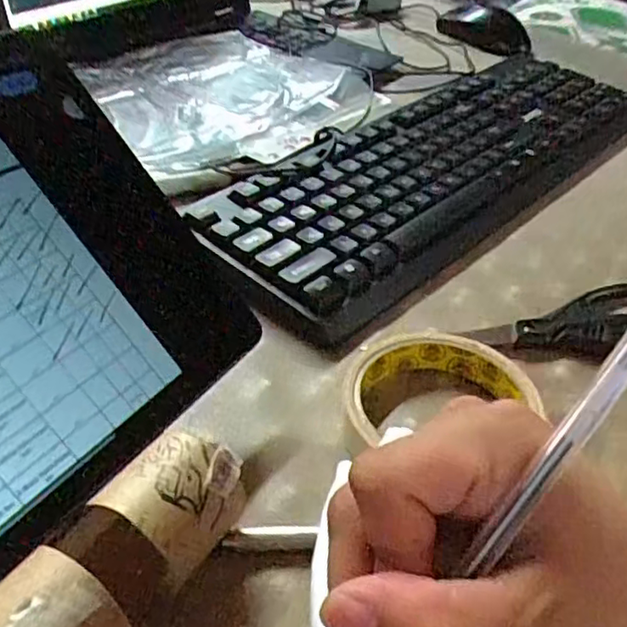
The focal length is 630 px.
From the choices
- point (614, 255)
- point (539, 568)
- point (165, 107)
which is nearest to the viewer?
point (539, 568)

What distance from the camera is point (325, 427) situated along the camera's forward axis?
0.30 m

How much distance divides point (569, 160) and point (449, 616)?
455 millimetres

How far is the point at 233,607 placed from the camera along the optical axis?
226 mm

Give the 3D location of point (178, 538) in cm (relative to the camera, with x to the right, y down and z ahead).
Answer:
(-4.4, 7.4, 20.7)

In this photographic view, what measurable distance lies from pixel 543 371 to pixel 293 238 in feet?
0.52

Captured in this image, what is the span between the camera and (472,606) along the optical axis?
144mm

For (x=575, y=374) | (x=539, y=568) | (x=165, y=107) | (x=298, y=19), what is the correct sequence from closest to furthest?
(x=539, y=568), (x=575, y=374), (x=165, y=107), (x=298, y=19)

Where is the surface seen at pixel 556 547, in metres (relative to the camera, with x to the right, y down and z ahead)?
(0.060, 0.057, 0.154)

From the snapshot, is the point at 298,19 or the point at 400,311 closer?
the point at 400,311

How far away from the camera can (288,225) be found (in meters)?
0.38

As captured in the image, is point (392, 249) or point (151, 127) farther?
point (151, 127)

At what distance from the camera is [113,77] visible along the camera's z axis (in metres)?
0.53

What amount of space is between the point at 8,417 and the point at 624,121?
22.32 inches

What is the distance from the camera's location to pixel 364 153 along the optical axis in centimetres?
45.8

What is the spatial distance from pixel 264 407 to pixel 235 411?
0.048ft

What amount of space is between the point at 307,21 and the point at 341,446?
58.3 cm

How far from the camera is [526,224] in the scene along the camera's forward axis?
1.462 feet

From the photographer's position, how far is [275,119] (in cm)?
48.4

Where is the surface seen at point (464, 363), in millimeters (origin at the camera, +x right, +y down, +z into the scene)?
(77, 25, 321)

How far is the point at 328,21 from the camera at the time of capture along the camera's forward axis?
2.387 feet

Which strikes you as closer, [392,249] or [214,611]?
[214,611]

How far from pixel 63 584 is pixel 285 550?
0.09 m
